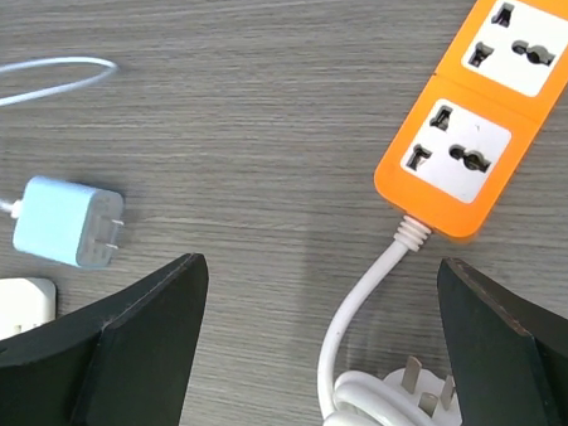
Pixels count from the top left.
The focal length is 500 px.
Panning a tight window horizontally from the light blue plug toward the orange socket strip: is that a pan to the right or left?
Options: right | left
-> right
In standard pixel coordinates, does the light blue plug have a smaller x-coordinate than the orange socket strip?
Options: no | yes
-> yes
